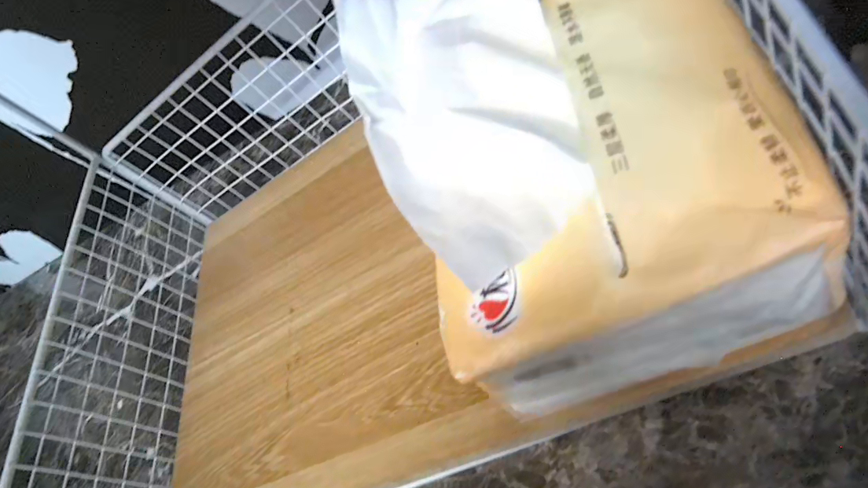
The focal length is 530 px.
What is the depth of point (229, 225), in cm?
33.0
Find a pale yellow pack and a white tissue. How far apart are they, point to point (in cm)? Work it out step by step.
Pale yellow pack: pixel (721, 210), depth ≈ 11.1 cm
White tissue: pixel (454, 70), depth ≈ 16.0 cm
Difference across the image ≈ 7.4 cm
Depth difference = 16.0 − 11.1 = 4.9 cm
Straight-line distance = √(difference across the image² + depth difference²) = √(7.4² + 4.9²) = 8.9 cm
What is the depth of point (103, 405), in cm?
36.2
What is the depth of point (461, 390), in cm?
19.4
